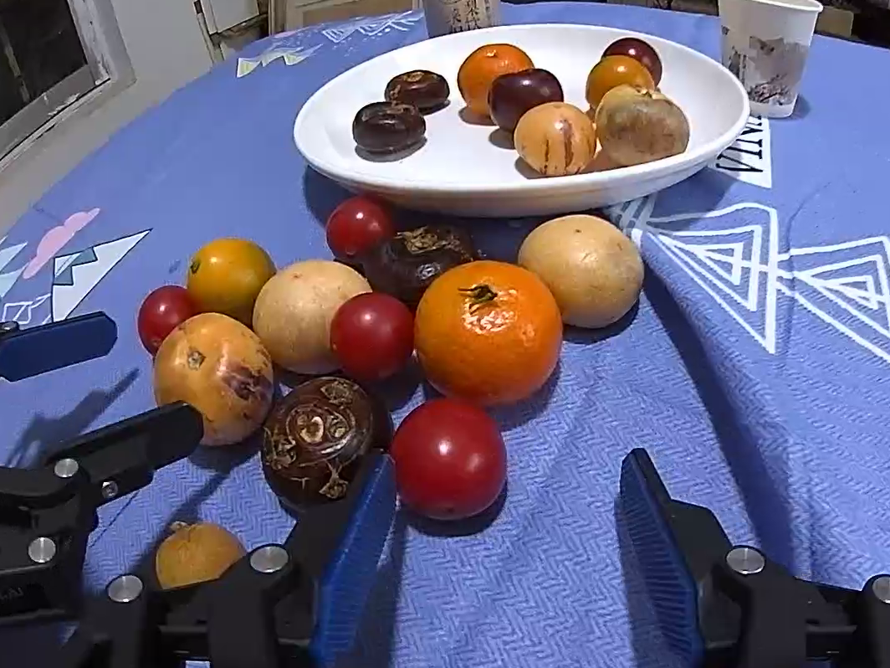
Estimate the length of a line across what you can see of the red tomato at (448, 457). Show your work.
Actual span ≈ 3.2 cm
Opposite edges: (435, 399), (463, 519)
Apparent span = sqrt((463 - 435)^2 + (519 - 399)^2) = 123 px
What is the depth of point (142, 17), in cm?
94.2
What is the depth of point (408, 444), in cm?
12.4
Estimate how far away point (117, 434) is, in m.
0.105
